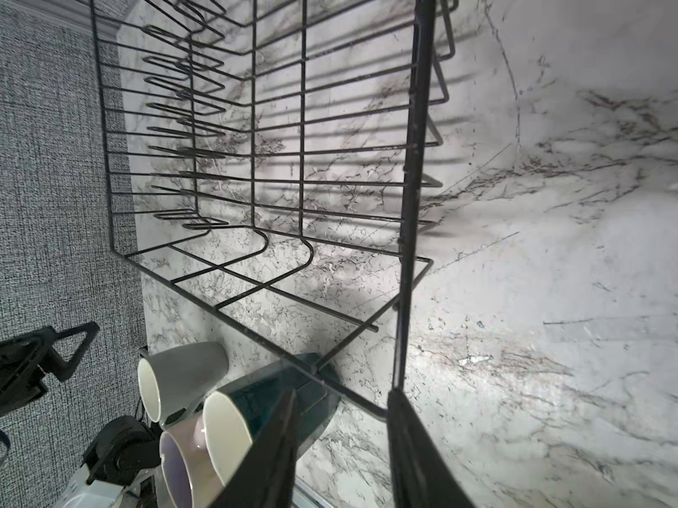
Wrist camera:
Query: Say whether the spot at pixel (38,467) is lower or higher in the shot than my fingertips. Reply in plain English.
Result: The spot at pixel (38,467) is lower in the shot.
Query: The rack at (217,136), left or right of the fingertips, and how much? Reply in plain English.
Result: About 17 cm to the left.
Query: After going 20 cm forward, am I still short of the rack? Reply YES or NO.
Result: YES
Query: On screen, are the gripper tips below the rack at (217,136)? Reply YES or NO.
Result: YES.
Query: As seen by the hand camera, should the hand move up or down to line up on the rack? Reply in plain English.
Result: The answer is up.
